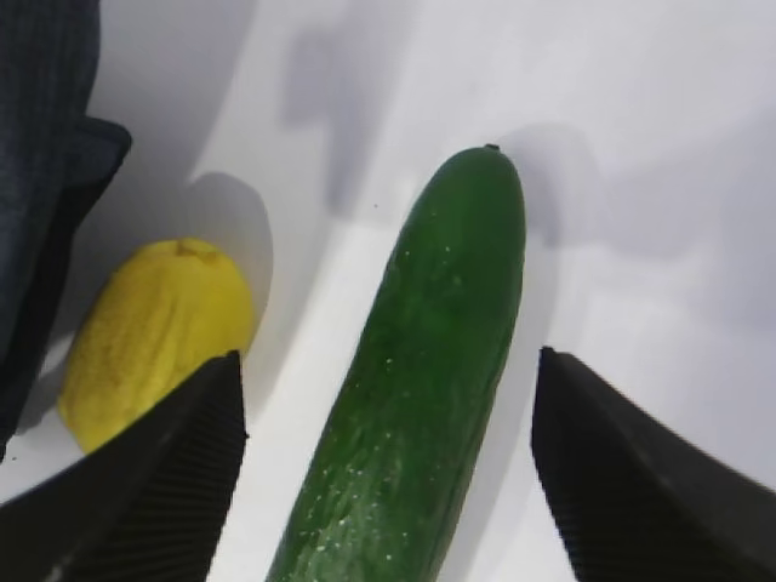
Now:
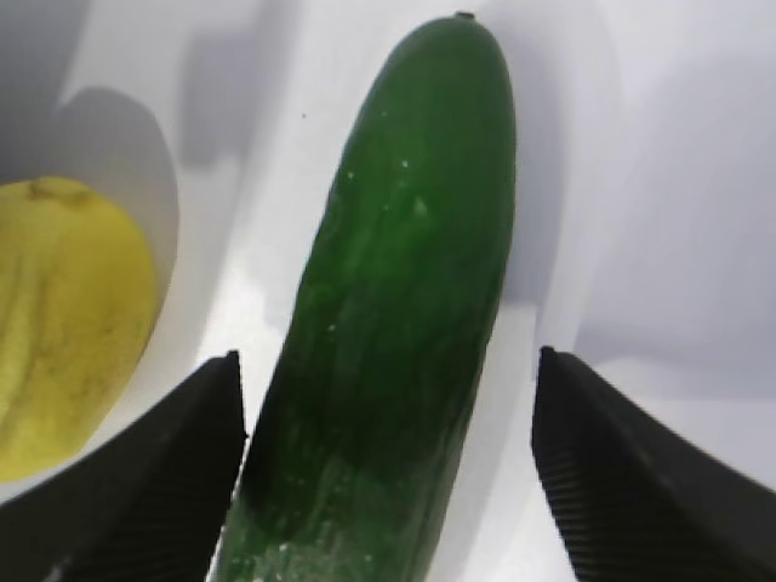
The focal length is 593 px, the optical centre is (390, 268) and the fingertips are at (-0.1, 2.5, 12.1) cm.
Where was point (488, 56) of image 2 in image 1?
[506, 176]
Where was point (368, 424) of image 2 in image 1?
[412, 427]
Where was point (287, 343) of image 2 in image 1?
[353, 368]
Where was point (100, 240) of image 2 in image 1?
[223, 287]
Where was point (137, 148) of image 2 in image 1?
[245, 219]
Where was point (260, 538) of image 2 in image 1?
[324, 516]
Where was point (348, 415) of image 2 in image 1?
[399, 420]
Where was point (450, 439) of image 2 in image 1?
[468, 452]
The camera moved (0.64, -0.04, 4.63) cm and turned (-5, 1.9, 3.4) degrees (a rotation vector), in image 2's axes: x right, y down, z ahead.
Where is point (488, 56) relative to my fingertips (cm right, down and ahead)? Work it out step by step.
Match in image 1: (506, 176)
Lens distortion: small
Without the rotation = (506, 176) rotated by (5, -1.9, -3.4) degrees = (480, 117)
Parallax in y = 117 − 56 = 61 px
Pixels from centre = 117 − 268 = -151 px
Depth = (focal length × move down − pixels from centre × move ahead) ÷ parallax = (593 × (-0.04) − (-151) × 4.63) ÷ 61 = (-23.72 − (-699.13)) ÷ 61 = 675.41 ÷ 61 = 11.1 cm
Right of the camera = (x − centre x) × depth ÷ focal length = (488 − 390) × 11.1 ÷ 593 = 1.8 cm
Down from the camera = (y − centre y) × depth ÷ focal length = (56 − 268) × 11.1 ÷ 593 = -4.0 cm
Offset = (right, down, depth) − fingertips = (1.8, -4.0, 11.1) − (-0.1, 2.5, 12.1) = (1.9, -6.5, -1.0) cm
Between the fingers? no
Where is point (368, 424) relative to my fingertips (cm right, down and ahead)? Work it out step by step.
Match in image 1: (412, 427)
Lens distortion: small
Without the rotation = (412, 427) rotated by (5, -1.9, -3.4) degrees = (400, 372)
Parallax in y = 372 − 424 = -52 px
Pixels from centre = 372 − 268 = 104 px
Depth = (focal length × move down − pixels from centre × move ahead) ÷ parallax = (593 × (-0.04) − 104 × 4.63) ÷ (-52) = (-23.72 − 481.52) ÷ (-52) = -505.24 ÷ (-52) = 9.7 cm
Right of the camera = (x − centre x) × depth ÷ focal length = (368 − 390) × 9.7 ÷ 593 = -0.4 cm
Down from the camera = (y − centre y) × depth ÷ focal length = (424 − 268) × 9.7 ÷ 593 = 2.6 cm
Offset = (right, down, depth) − fingertips = (-0.4, 2.6, 9.7) − (-0.1, 2.5, 12.1) = (-0.3, 0.1, -2.4) cm
Between the fingers? yes
